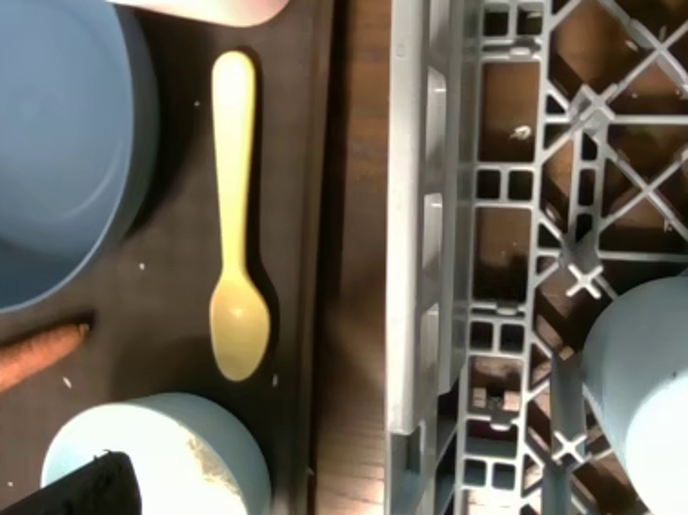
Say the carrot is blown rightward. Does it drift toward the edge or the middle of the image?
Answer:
the middle
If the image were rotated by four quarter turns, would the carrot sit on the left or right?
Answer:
left
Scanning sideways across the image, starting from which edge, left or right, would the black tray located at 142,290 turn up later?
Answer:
right
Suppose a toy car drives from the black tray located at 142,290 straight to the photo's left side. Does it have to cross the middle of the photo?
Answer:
no
